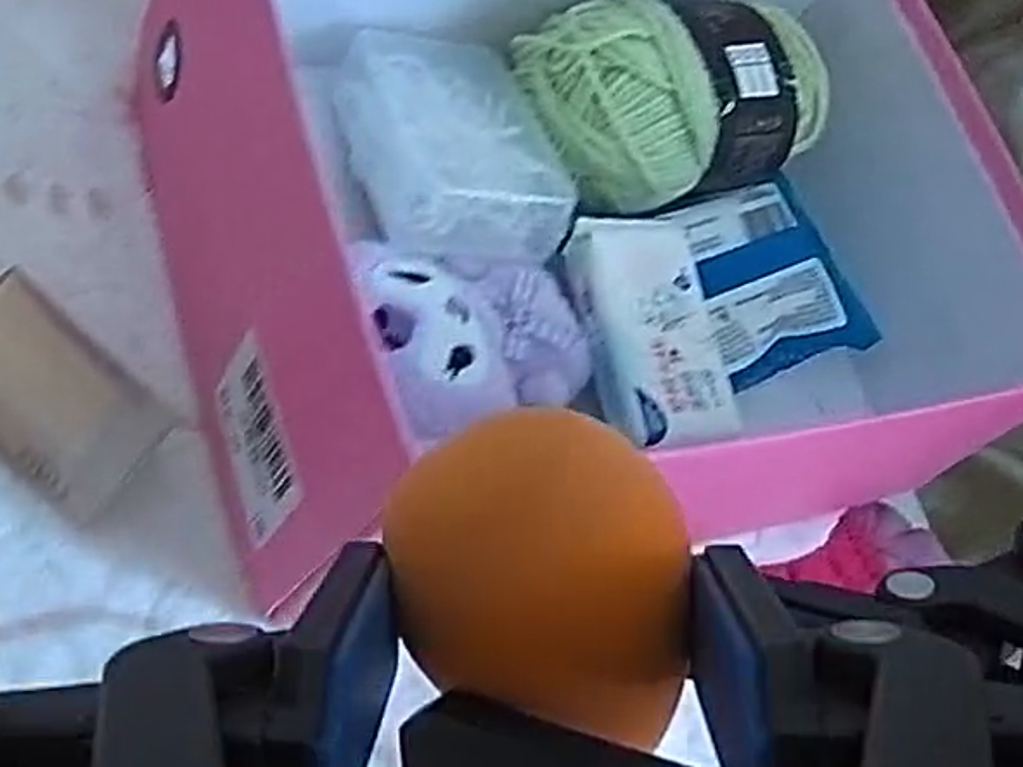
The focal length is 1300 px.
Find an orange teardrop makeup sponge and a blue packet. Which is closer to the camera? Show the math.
Orange teardrop makeup sponge: at (535, 541), depth: about 13.9 cm
Blue packet: at (776, 291), depth: about 48.5 cm
Comparison: 13.9 < 48.5
Answer: orange teardrop makeup sponge
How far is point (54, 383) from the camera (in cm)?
32.7
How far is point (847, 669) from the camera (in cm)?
10.5
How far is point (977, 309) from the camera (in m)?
0.472
